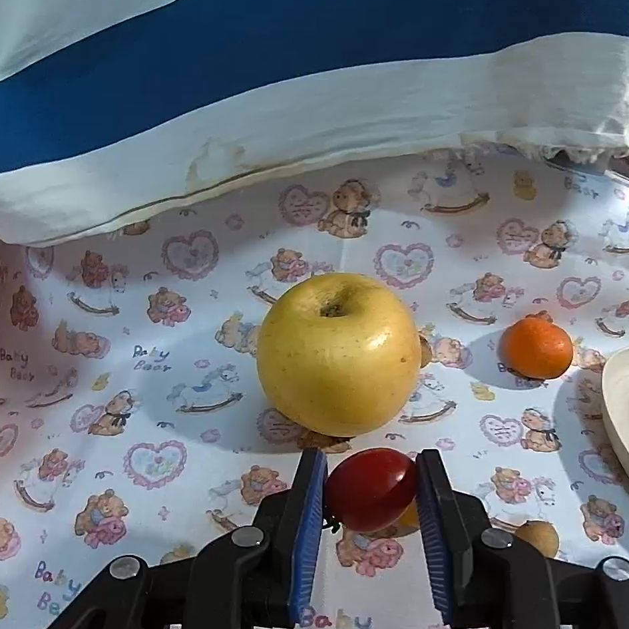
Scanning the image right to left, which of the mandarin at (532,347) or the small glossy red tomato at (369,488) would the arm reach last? The small glossy red tomato
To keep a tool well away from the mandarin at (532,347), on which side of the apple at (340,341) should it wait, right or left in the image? Left
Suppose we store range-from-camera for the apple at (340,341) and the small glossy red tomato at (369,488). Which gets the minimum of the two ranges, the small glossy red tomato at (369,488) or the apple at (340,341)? The small glossy red tomato
